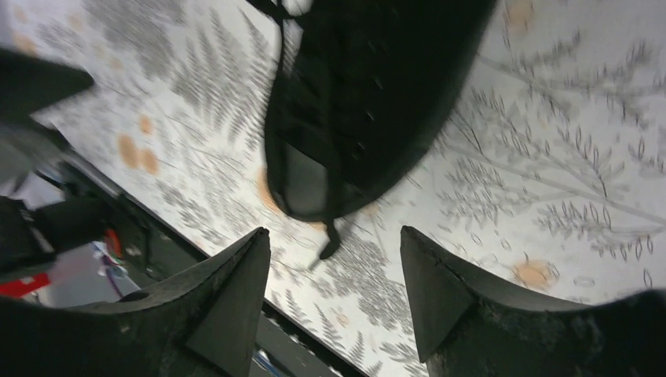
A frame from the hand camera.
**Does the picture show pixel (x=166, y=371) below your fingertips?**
yes

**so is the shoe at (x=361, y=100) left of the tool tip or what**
no

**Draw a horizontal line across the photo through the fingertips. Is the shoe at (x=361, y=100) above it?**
yes

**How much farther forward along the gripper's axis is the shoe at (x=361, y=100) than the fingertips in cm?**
approx. 6 cm

